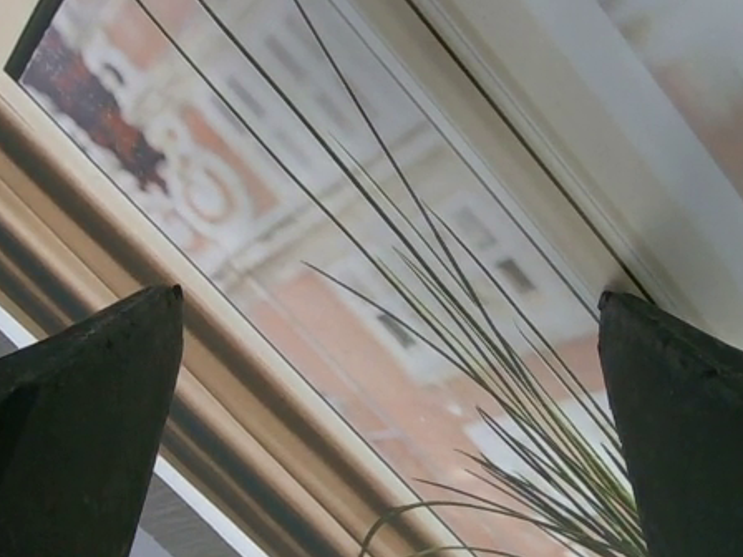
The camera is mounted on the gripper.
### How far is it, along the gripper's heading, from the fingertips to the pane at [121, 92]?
About 2.3 inches.

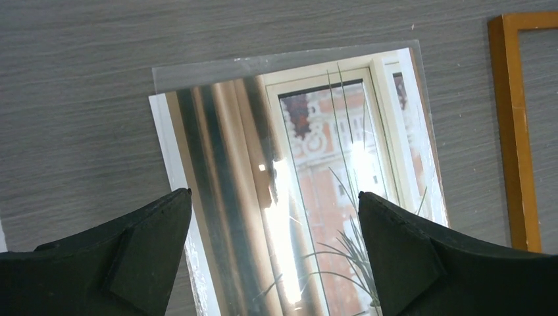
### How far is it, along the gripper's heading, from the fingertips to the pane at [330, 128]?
About 5.9 inches.

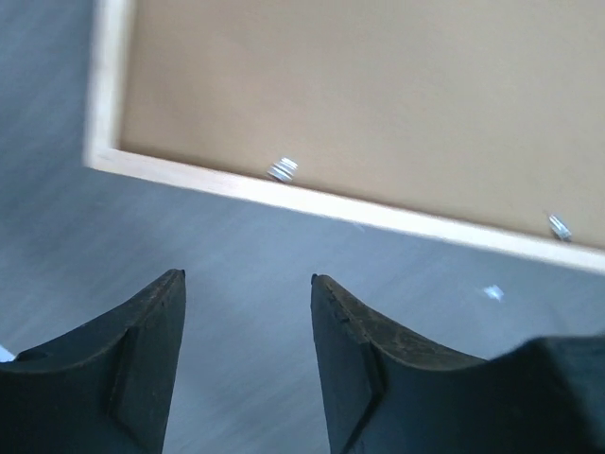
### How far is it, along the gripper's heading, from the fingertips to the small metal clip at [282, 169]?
About 4.9 inches.

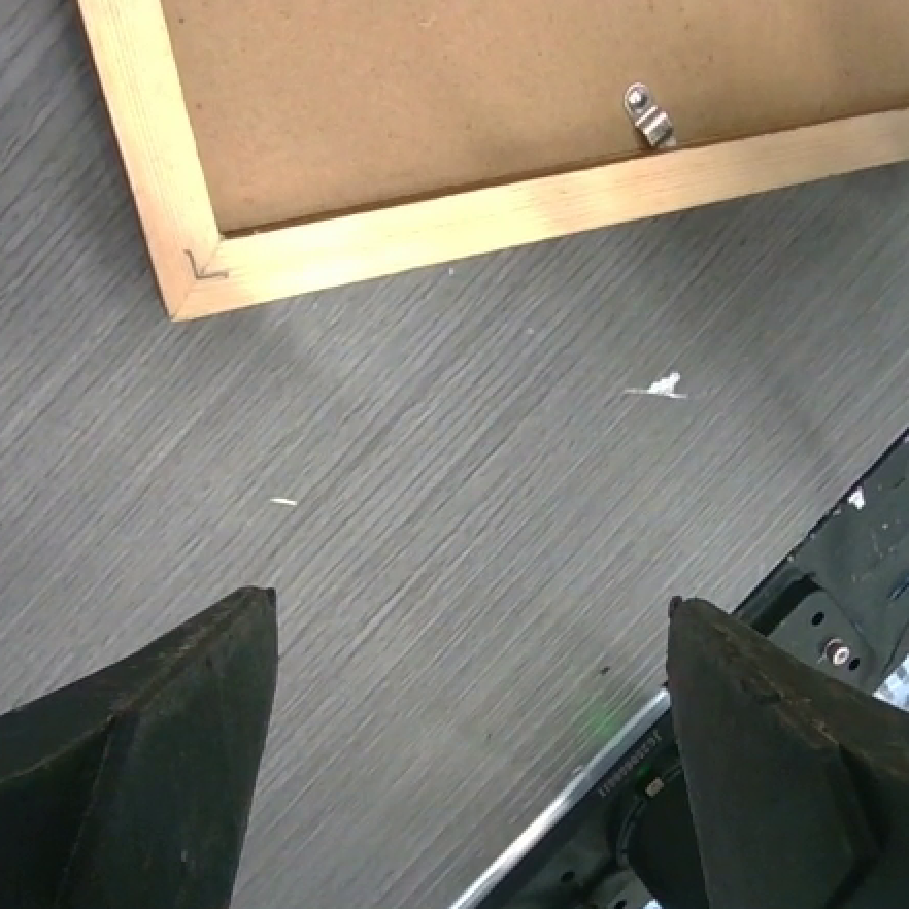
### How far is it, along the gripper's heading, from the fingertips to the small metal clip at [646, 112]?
About 5.4 inches.

